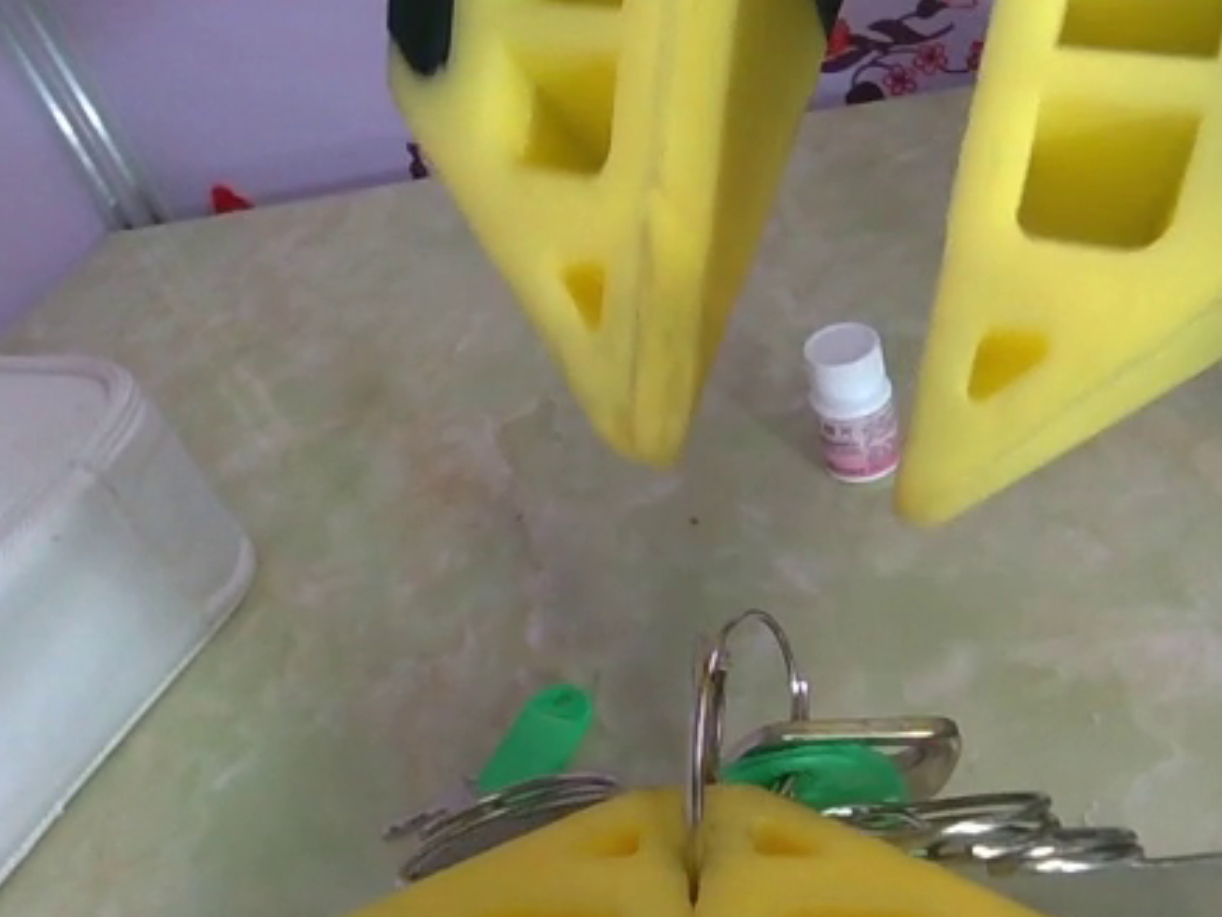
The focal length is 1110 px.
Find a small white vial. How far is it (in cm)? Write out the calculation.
Location: (845, 363)
Opposite edges: (837, 323), (866, 480)
Apparent size = sqrt((866 - 837)^2 + (480 - 323)^2) = 160 px
Physical size ≈ 5.6 cm
Distance = focal length * physical size / apparent size = 1110 * 5.6 / 160 = 38.9 cm
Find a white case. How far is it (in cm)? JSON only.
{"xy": [12, 556], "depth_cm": 33.8}
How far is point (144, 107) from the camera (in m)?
0.789
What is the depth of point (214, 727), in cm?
37.3
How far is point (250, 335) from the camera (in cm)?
60.5
